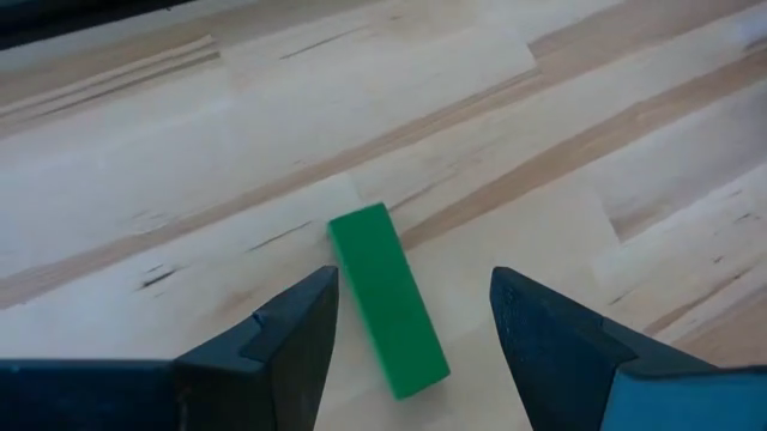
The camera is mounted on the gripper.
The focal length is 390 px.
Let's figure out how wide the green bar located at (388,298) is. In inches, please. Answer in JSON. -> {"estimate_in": 1.0}
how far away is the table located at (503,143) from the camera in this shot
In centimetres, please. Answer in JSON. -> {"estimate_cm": 19.0}
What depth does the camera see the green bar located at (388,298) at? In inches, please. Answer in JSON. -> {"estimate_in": 6.0}
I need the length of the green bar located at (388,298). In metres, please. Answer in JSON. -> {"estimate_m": 0.074}
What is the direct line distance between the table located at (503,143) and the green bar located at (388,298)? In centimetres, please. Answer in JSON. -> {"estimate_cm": 9.6}
